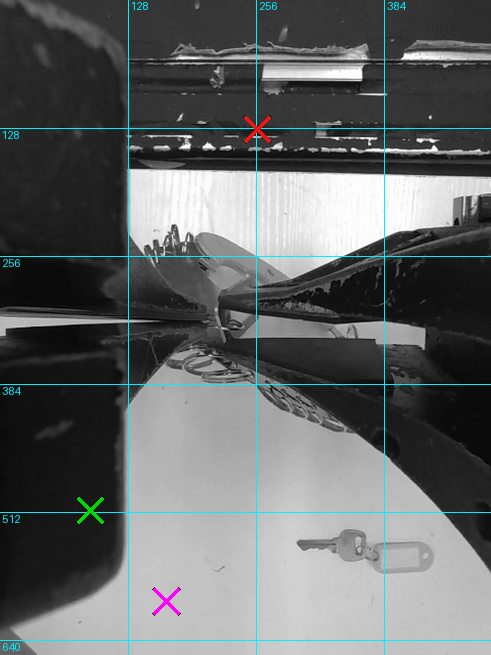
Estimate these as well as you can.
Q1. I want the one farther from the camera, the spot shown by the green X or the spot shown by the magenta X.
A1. The spot shown by the magenta X.

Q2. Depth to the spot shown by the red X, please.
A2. 0.281 metres.

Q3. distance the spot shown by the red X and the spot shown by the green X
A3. 0.294 metres.

